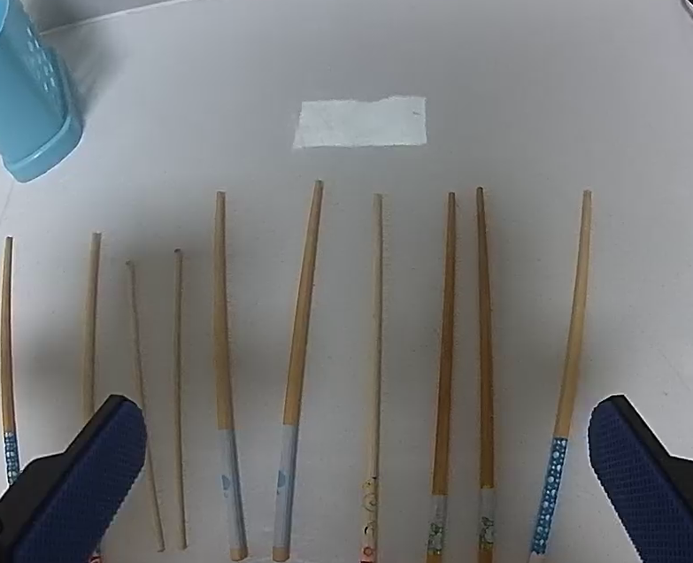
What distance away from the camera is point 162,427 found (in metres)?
0.32

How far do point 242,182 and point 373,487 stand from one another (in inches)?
8.77

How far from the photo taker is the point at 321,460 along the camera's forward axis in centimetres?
29.7

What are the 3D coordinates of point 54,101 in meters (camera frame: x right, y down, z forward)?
(-0.247, -0.147, 0.393)

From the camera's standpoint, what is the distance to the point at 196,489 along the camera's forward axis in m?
0.30

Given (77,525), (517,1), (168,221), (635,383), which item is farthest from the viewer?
(517,1)

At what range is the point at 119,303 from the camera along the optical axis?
354 millimetres

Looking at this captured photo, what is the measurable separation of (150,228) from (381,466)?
228 mm

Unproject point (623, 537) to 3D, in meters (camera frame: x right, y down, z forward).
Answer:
(0.152, 0.146, 0.252)

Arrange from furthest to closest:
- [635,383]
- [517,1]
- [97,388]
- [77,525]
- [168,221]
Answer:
[517,1]
[168,221]
[97,388]
[635,383]
[77,525]

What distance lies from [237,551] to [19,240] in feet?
0.98

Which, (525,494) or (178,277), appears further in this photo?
(178,277)

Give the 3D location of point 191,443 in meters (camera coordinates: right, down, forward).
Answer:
(-0.093, 0.098, 0.310)

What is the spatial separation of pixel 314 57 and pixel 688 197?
0.31 metres

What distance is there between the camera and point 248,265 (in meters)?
0.35

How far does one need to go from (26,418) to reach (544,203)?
38.6 centimetres

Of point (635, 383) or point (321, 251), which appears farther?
point (321, 251)

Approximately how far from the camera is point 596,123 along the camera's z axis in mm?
358

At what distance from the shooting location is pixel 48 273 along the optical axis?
37.3 centimetres

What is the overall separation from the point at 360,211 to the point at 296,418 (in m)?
0.14

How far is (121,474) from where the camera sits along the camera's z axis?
0.09 meters

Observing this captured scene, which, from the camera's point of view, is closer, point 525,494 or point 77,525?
point 77,525

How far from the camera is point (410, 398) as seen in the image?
11.96 inches
